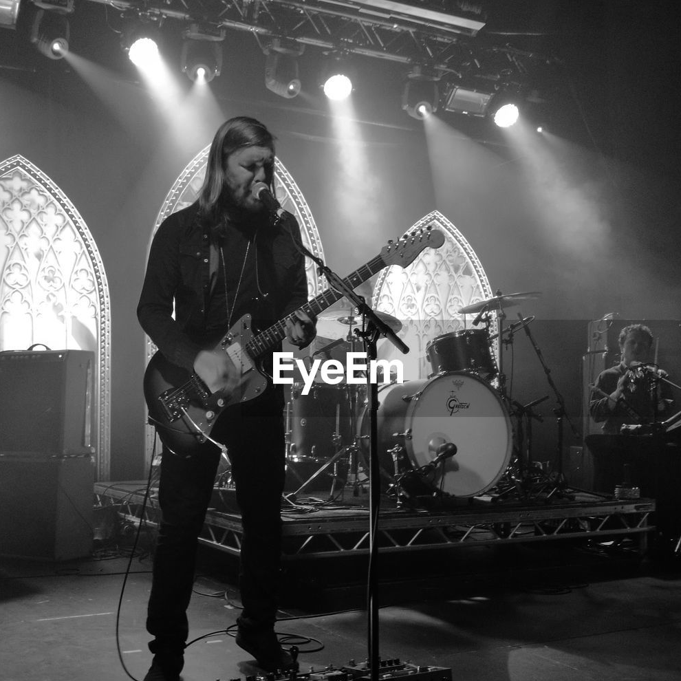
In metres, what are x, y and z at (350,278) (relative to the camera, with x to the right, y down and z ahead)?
(0.03, -0.20, 2.71)

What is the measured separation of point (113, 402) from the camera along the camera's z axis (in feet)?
27.2

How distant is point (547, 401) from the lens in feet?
33.8

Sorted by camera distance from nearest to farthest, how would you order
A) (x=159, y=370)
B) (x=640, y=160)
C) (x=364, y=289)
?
1. (x=159, y=370)
2. (x=364, y=289)
3. (x=640, y=160)

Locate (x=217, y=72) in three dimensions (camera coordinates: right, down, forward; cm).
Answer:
(-116, -252, 812)

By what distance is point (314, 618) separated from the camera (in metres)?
4.15

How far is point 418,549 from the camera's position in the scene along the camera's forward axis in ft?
17.0

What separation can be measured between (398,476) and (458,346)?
4.53 ft

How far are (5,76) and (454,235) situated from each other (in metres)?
5.11

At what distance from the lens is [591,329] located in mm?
8550

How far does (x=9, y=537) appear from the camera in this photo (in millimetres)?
5933

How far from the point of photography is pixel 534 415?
6.28 meters

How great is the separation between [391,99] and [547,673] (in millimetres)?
7835

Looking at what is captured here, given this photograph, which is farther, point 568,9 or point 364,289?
point 568,9

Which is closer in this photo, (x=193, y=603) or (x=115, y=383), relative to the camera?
(x=193, y=603)

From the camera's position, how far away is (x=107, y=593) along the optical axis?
4732 mm

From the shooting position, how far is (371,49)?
855cm

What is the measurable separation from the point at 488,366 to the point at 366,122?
4375 millimetres

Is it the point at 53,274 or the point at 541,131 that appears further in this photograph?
the point at 541,131

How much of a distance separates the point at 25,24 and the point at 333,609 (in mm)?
5840

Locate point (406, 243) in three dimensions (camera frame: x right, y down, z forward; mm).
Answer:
(241, -353, 3114)

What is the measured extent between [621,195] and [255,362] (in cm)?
730

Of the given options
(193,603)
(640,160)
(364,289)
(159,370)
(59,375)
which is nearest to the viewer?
(159,370)
